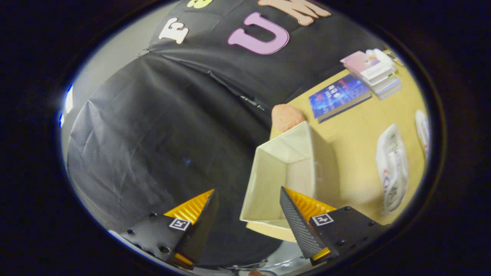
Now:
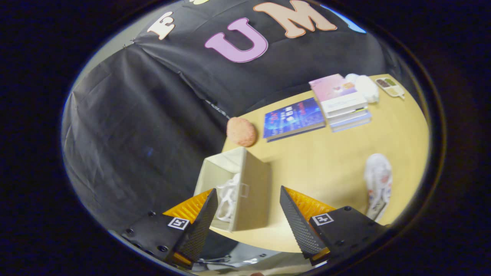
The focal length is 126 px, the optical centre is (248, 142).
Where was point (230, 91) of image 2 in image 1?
[266, 84]
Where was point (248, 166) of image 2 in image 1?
[316, 143]
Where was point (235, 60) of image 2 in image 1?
[263, 52]
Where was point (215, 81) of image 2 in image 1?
[248, 75]
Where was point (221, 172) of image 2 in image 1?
[277, 161]
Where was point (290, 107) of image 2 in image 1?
[332, 86]
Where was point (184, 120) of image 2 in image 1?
[223, 116]
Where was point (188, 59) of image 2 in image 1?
[214, 58]
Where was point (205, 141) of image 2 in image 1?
[248, 137]
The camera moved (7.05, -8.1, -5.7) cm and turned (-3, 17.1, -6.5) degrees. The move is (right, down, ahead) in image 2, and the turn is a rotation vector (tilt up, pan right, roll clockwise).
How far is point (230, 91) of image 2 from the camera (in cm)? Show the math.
Same point in image 1: (266, 84)
Lens distortion: too large to triangulate
Estimated depth ~ 77.5 cm
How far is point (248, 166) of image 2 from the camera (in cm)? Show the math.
Same point in image 1: (316, 143)
Lens distortion: too large to triangulate
Estimated depth ~ 34.6 cm
